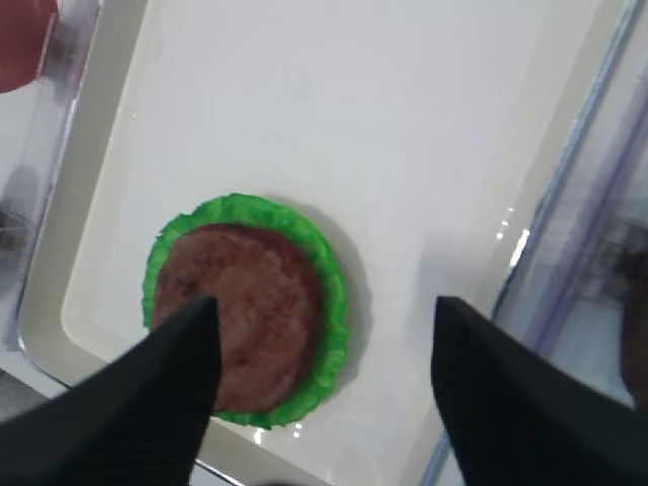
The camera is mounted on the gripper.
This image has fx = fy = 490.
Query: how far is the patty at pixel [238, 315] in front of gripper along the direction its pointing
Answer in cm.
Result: Estimated 9.0cm.
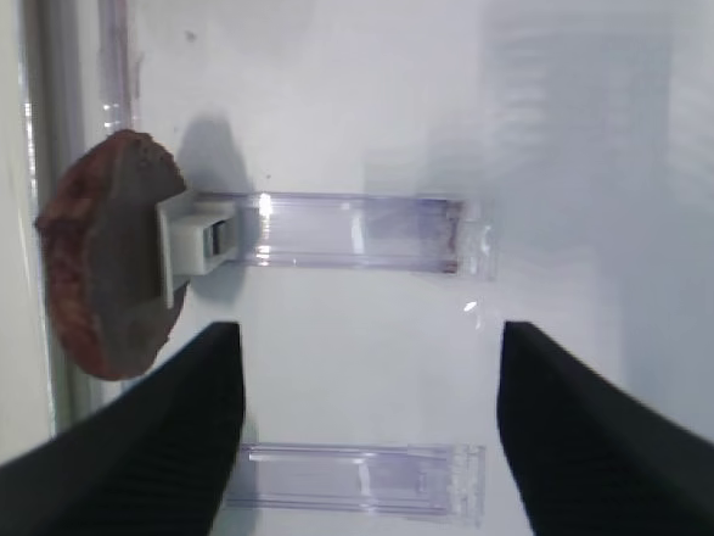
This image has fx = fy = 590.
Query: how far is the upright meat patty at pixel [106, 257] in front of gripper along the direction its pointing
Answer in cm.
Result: Estimated 7.4cm.
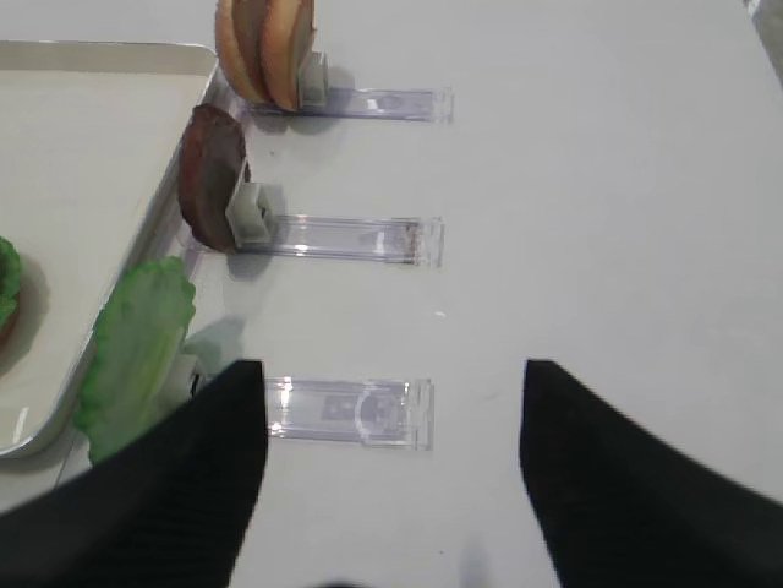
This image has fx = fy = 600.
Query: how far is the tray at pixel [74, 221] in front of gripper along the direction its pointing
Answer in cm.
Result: Estimated 31.4cm.
